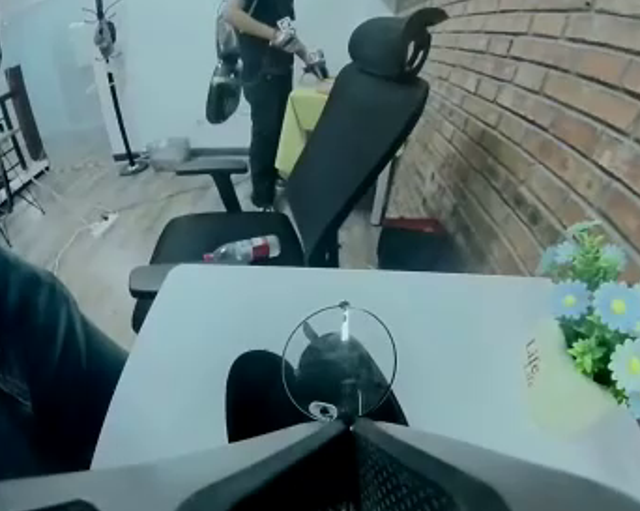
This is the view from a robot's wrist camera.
Operator: I'm trying to figure out how much farther back the surface at column 373, row 57 is than the surface at column 567, row 72. Any idea (centimeters)?
Robot: 24.4 cm
Operator: In this picture, how far from the camera is the surface at column 521, row 315 (centimeters)?
Robot: 32.6 cm
Operator: Who's farther from the camera here, the surface at column 130, row 216 or the surface at column 292, row 163?
Robot: The surface at column 130, row 216
